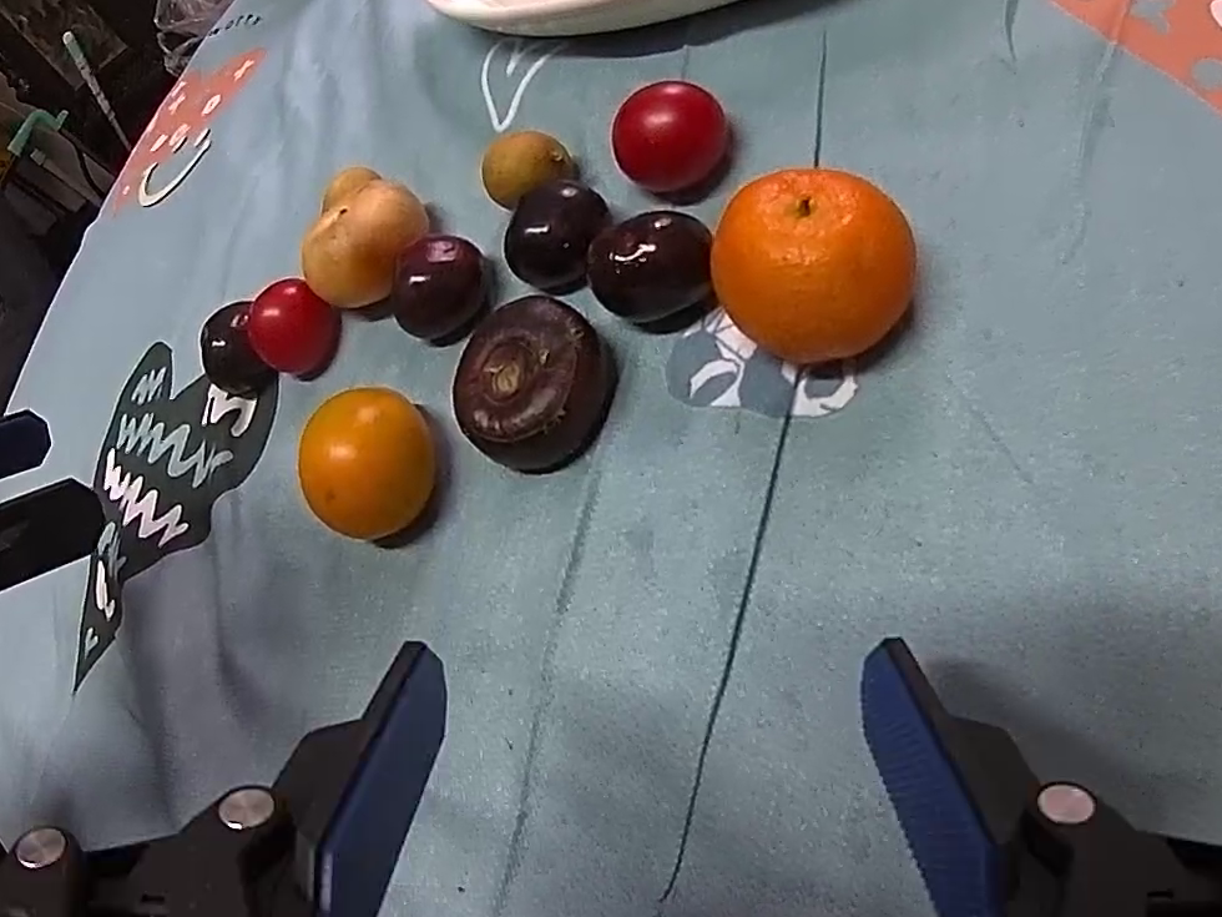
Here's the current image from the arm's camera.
(1) Viewed from the camera, which direction does the orange-yellow fruit seen at x=364, y=462 move if it trades places with the mandarin seen at x=813, y=262: left or right? Return JSON.
Solution: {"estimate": "right"}
(2) Were this image turned on its side clockwise, would the mandarin seen at x=813, y=262 be shown above or below the dark brown fruit seen at x=533, y=384? Return JSON.
Solution: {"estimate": "below"}
(3) Assuming x increases rightward, does the orange-yellow fruit seen at x=364, y=462 have a smaller x-coordinate than the image's centre pixel? Return JSON.
Solution: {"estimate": "yes"}
